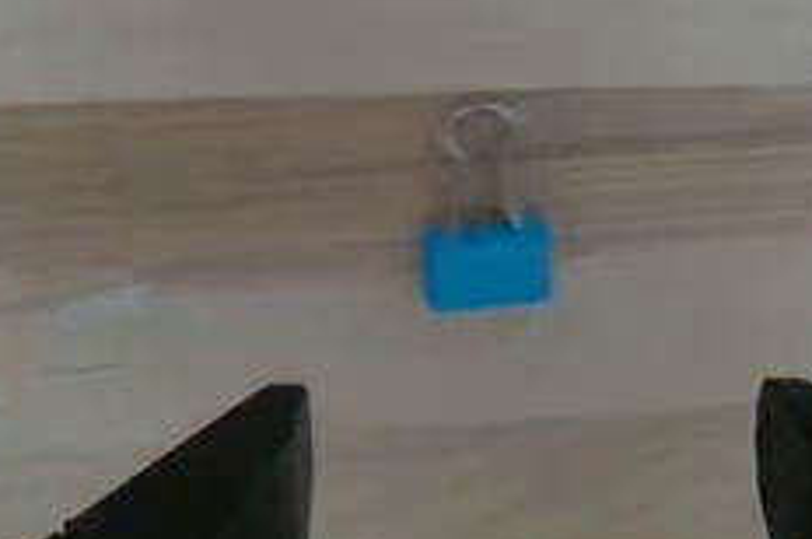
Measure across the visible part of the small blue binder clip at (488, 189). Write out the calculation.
Physical span ≈ 2.6 cm
Endpoints: (488, 103), (488, 309)
Span in the image = 309 - 103 = 206 px
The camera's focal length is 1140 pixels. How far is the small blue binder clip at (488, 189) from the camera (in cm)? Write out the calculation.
Depth = focal length × physical span / span in the image = 1140 × 2.6 / 206 = 14.4 cm
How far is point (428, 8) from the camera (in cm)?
13.1
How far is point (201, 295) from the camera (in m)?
0.141
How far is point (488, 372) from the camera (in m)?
0.151
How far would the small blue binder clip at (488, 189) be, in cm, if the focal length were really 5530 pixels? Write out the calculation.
Depth = focal length × physical span / span in the image = 5530 × 2.6 / 206 = 69.8 cm
